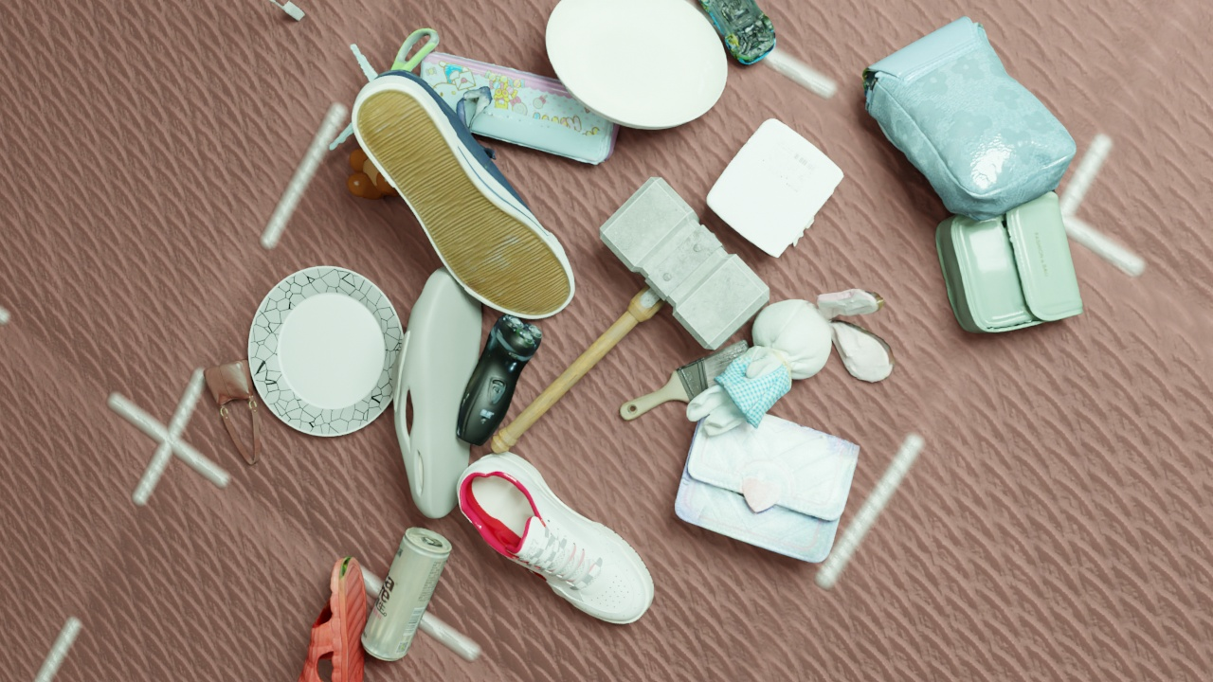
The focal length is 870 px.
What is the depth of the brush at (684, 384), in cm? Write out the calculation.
Edges: (625, 420), (746, 341)
True size across the view ≈ 15.0 cm
Size in pixels = sqrt((746 - 625)^2 + (420 - 341)^2) = 145 px
Depth = focal length * true size / size in pixels = 870 * 15.0 / 145 = 90.0 cm
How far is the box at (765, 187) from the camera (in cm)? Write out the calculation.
Edges: (809, 141), (739, 234)
True size across the view ≈ 11.6 cm
Size in pixels = sqrt((809 - 739)^2 + (234 - 141)^2) = 116 px
Depth = focal length * true size / size in pixels = 870 * 11.6 / 116 = 87.0 cm
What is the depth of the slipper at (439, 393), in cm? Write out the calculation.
Edges: (447, 271), (423, 514)
True size across the view ≈ 25.8 cm
Size in pixels = sqrt((447 - 423)^2 + (514 - 271)^2) = 244 px
Depth = focal length * true size / size in pixels = 870 * 25.8 / 244 = 92.0 cm
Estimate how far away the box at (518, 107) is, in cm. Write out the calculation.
Edges: (419, 75), (617, 127)
True size across the view ≈ 21.4 cm
Size in pixels = sqrt((617 - 419)^2 + (127 - 75)^2) = 205 px
Depth = focal length * true size / size in pixels = 870 * 21.4 / 205 = 90.8 cm
